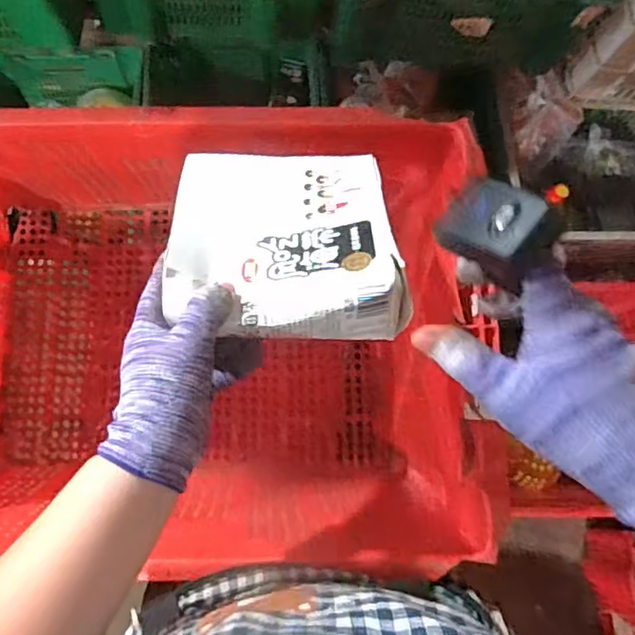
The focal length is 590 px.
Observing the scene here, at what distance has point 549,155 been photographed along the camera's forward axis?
1.431m

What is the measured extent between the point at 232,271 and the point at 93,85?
1.182 metres

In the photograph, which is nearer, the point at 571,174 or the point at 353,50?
the point at 353,50

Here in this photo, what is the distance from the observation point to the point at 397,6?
78.1 centimetres

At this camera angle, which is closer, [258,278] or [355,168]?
[258,278]

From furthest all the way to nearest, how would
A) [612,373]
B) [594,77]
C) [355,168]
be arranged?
[594,77], [355,168], [612,373]

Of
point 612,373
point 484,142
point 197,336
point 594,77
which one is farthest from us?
point 484,142

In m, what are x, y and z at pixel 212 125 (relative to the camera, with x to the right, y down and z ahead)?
(-0.101, -0.182, 0.528)

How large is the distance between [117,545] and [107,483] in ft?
0.109

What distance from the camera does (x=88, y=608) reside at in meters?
0.334

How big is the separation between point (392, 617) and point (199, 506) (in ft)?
1.225

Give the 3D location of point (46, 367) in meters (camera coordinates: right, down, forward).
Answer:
(-0.369, 0.066, 0.776)

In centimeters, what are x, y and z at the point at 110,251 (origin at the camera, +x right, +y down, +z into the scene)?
(-28.9, -9.1, 78.1)

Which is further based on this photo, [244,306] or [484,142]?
[484,142]

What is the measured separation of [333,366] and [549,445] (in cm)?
52.4

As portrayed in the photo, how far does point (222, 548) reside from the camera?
0.529m

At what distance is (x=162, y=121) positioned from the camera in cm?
51.3

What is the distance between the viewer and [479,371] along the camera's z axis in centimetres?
30.4

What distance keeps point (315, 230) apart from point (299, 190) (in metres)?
0.055

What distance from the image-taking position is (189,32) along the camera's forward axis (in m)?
1.282

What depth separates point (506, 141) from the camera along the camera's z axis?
4.134 ft

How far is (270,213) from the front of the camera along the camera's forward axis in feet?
1.492

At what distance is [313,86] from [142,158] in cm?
78.8
